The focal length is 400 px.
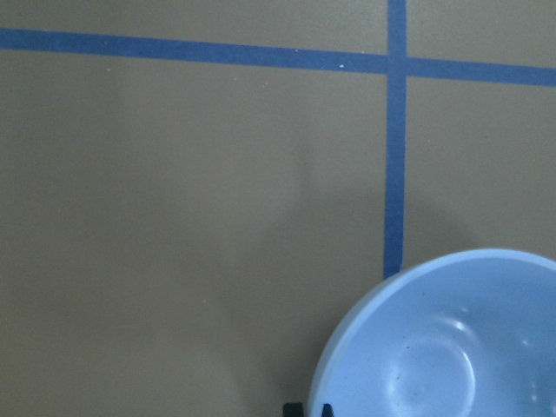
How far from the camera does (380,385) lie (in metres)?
0.185

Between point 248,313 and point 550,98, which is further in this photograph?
point 550,98

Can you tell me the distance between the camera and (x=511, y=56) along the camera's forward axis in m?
0.211

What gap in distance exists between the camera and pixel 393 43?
0.204 m

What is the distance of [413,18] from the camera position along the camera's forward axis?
206 mm

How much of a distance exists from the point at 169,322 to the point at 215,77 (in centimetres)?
11.8

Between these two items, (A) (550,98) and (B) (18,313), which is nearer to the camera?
(B) (18,313)

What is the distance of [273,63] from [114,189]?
0.097 m

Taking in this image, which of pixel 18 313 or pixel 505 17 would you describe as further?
pixel 505 17

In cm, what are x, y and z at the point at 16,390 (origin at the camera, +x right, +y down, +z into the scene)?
(-11.8, 8.1, 18.0)

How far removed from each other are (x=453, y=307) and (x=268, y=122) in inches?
4.84

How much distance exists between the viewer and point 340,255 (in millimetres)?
197

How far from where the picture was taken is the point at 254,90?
0.196 meters

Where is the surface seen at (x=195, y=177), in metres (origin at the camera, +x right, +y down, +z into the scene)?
(-0.039, -0.015, 0.192)

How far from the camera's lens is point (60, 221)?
18.5 centimetres

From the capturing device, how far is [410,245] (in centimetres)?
20.1

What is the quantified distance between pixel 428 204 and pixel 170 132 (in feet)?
0.433

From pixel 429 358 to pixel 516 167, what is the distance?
0.108m

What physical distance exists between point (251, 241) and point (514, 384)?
0.139 meters

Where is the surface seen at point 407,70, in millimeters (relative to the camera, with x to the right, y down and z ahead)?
(66, -71, 204)

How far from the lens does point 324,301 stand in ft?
0.642
